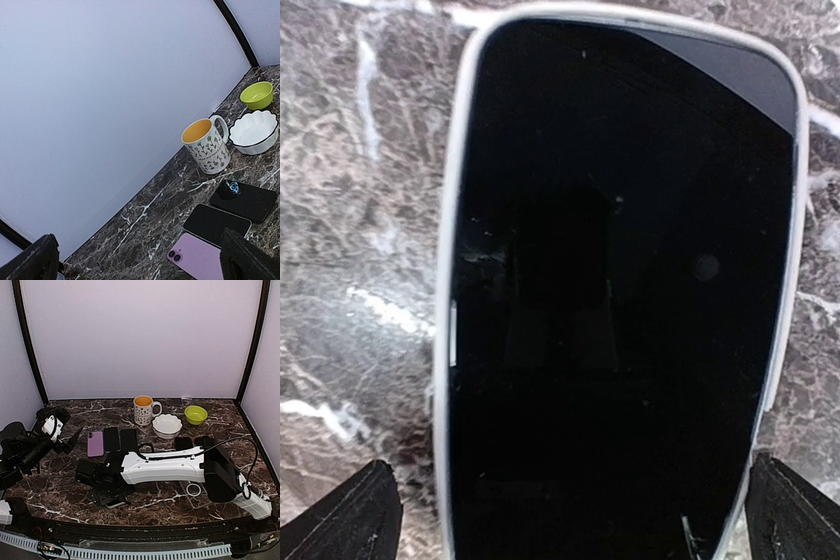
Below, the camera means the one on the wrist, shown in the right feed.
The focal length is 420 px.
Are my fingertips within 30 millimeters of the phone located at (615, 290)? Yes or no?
no
